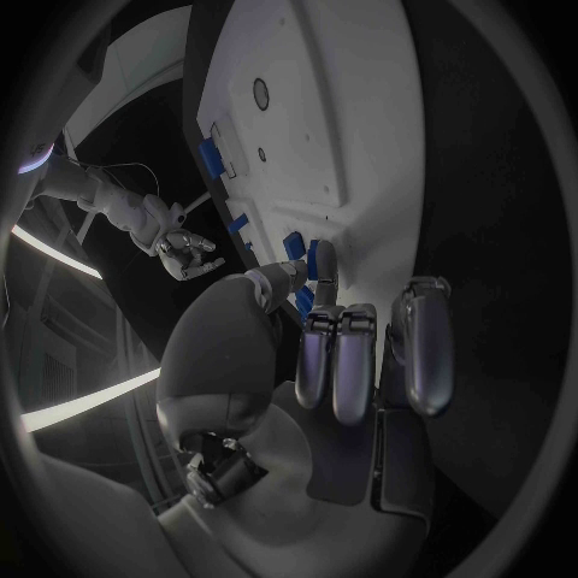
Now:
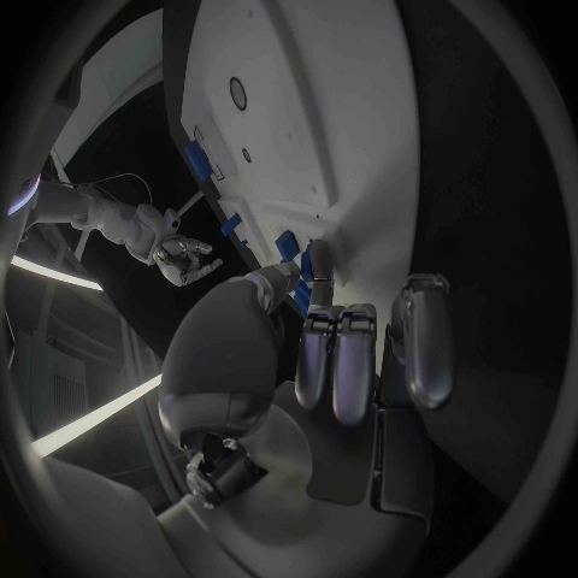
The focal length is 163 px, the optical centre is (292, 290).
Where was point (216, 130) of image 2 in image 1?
[232, 129]
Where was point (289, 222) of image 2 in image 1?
[298, 222]
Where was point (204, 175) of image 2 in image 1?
[215, 173]
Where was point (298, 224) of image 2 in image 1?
[306, 225]
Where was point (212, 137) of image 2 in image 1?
[228, 135]
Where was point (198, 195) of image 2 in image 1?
[204, 197]
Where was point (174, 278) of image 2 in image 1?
[174, 272]
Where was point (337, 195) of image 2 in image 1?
[348, 197]
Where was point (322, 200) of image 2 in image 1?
[333, 199]
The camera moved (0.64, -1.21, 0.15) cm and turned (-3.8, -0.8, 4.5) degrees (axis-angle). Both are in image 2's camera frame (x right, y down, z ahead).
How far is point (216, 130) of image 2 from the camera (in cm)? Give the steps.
In image 1: (232, 129)
Lens distortion: too large to triangulate
Depth by eye ≈ 15.1 cm
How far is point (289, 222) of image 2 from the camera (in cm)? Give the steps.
In image 1: (298, 222)
Lens distortion: too large to triangulate
Depth by eye ≈ 15.1 cm
